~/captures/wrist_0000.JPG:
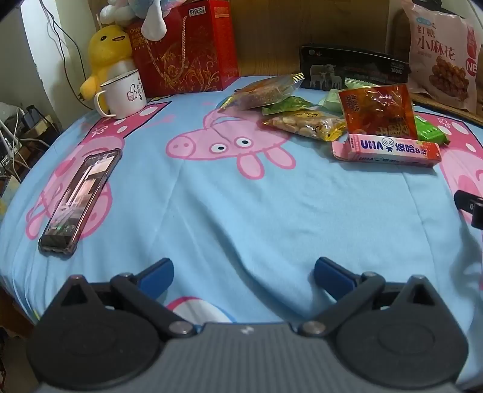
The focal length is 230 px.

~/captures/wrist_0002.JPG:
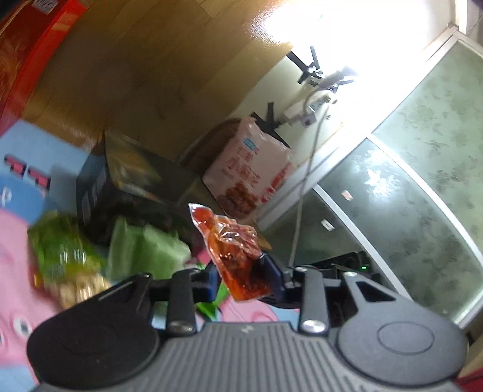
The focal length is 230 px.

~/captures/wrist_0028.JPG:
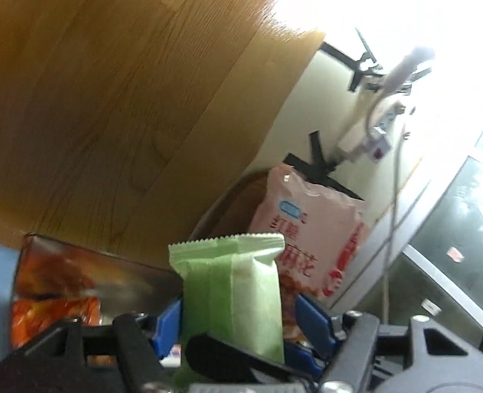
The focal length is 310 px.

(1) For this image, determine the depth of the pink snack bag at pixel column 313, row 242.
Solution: 412 mm
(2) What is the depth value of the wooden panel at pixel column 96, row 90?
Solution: 269 mm
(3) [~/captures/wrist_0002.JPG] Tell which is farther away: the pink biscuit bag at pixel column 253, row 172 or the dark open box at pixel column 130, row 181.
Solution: the pink biscuit bag
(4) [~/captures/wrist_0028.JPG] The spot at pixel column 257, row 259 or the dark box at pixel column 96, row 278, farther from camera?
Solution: the dark box at pixel column 96, row 278
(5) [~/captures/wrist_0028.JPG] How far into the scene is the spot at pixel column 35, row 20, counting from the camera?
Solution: 207 mm
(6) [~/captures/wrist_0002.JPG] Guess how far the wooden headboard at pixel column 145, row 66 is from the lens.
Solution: 277 mm
